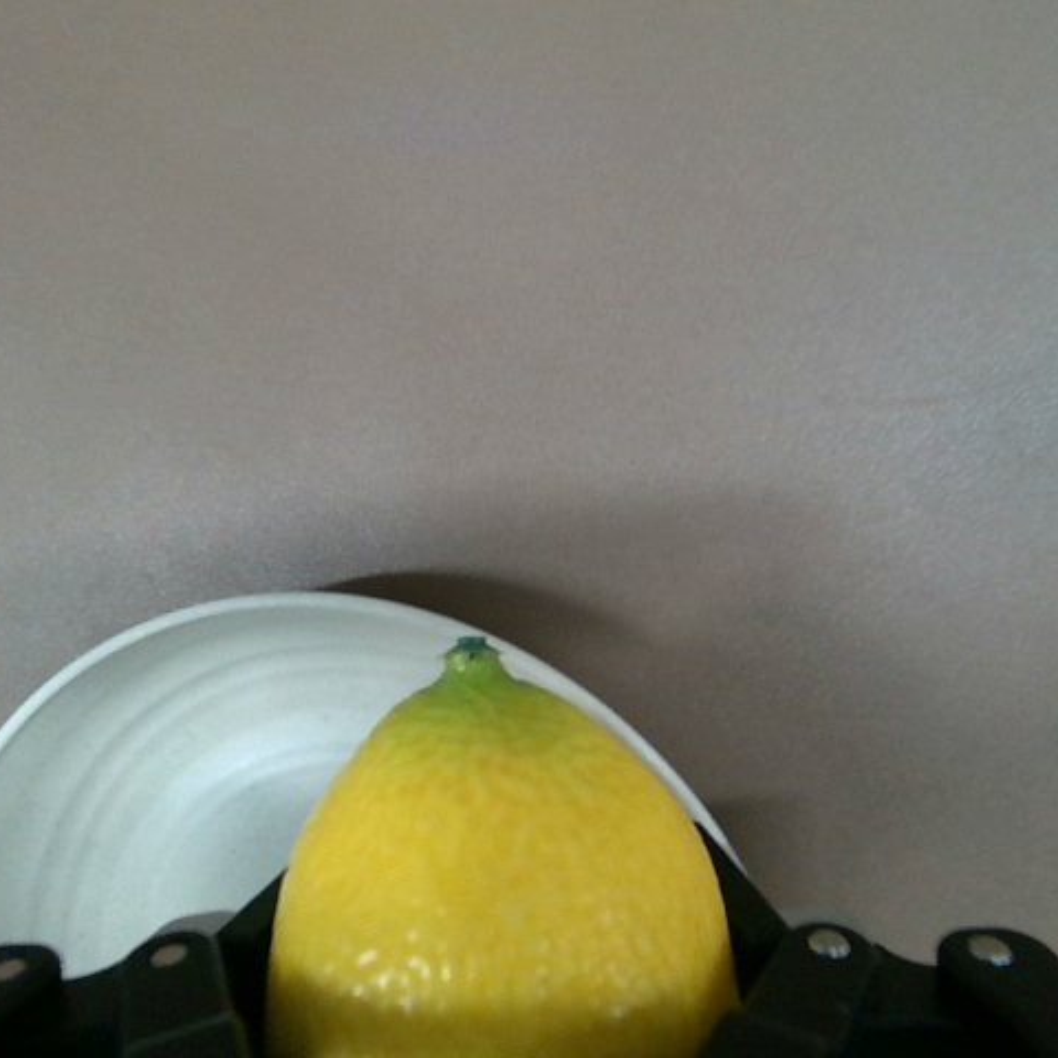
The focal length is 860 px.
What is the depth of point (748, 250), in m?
0.186
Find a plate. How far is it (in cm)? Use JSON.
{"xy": [133, 772], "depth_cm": 20.0}
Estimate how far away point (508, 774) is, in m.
0.109
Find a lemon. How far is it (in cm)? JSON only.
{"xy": [499, 869], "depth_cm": 9.9}
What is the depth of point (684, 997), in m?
0.098
